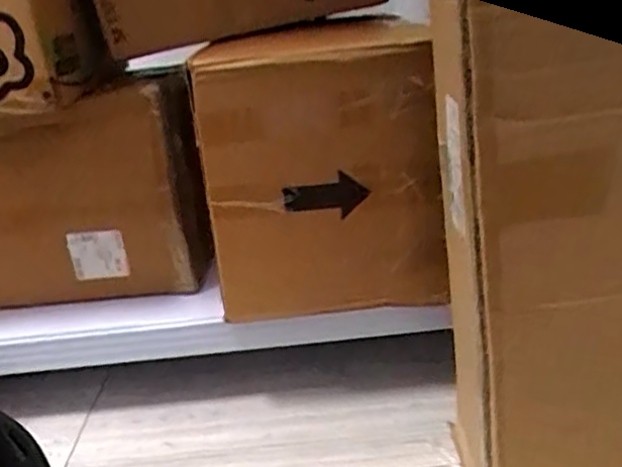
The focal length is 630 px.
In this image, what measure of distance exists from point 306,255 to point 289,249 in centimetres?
2.3

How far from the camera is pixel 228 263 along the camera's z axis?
2.726 ft

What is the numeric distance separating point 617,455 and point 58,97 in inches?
28.87

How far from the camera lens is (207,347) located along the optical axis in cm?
87.6

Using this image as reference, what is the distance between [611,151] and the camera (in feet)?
1.611

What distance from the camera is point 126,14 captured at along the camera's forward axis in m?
1.012

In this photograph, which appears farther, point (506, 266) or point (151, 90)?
point (151, 90)

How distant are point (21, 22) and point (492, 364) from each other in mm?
635

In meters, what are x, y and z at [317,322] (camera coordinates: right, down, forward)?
(0.009, 0.122, 0.861)

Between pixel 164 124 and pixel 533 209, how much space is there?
51.3cm

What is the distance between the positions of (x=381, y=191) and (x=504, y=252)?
26.1 centimetres

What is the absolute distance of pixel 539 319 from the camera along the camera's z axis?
0.556 metres

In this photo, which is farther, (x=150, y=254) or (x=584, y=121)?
(x=150, y=254)

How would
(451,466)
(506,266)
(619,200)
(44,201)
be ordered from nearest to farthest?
(619,200), (506,266), (451,466), (44,201)

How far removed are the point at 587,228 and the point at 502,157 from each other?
0.089 meters

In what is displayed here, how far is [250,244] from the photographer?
811 millimetres

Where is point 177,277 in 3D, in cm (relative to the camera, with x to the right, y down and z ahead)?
(-20.1, 6.6, 94.6)

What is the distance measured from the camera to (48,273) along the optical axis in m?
0.941

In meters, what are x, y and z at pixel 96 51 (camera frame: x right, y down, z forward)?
(-0.310, -0.264, 0.911)

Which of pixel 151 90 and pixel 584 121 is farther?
pixel 151 90

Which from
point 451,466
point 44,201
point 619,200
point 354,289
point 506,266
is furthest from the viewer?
point 44,201

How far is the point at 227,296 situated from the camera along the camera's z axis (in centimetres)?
84.4

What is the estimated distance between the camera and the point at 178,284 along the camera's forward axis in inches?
37.49
